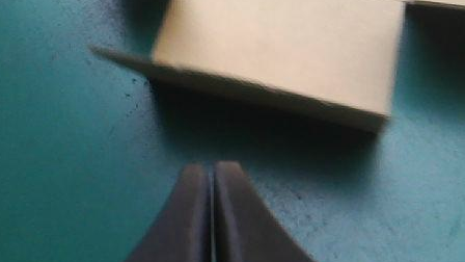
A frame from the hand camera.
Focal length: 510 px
the smooth teal-green cover located at (29,156) L/R of the fingertips: Left
the smooth teal-green cover located at (29,156) approach-axis distance ahead of gripper: 239 millimeters
